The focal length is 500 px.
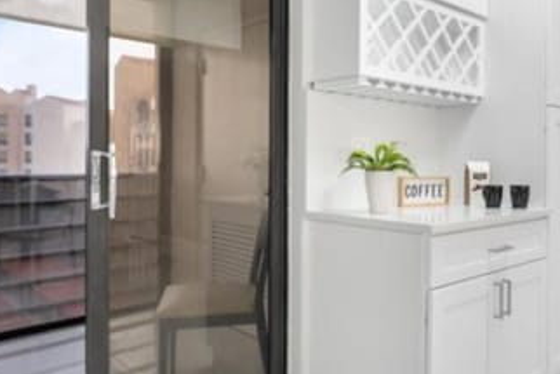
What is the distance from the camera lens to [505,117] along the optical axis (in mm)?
2472

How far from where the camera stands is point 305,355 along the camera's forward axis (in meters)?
2.24

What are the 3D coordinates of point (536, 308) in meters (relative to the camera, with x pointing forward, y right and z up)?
(2.23, 1.19, -0.56)

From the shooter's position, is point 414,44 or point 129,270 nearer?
point 129,270

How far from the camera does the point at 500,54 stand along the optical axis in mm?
2478

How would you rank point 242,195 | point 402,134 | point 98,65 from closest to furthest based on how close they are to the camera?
point 98,65 < point 242,195 < point 402,134

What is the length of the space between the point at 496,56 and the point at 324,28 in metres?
1.00

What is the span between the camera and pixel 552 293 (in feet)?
7.71

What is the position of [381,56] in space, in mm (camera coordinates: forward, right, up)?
(2075, 435, 550)

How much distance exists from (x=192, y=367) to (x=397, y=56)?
1.54 metres

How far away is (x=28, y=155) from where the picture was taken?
3766 mm

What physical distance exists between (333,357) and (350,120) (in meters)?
1.06

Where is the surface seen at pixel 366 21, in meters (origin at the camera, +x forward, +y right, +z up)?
(1.98, 0.35, 0.67)

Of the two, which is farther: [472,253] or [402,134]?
[402,134]

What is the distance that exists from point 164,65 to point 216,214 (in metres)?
0.62

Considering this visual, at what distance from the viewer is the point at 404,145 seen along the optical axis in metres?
2.61

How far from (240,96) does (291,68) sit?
282mm

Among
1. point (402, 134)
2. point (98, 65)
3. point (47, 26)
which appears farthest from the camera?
point (47, 26)

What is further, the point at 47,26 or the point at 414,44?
the point at 47,26

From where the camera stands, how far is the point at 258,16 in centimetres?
220

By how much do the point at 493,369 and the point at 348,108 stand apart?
4.22 ft

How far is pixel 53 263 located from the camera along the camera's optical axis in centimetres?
399

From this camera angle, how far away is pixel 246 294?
7.27 feet
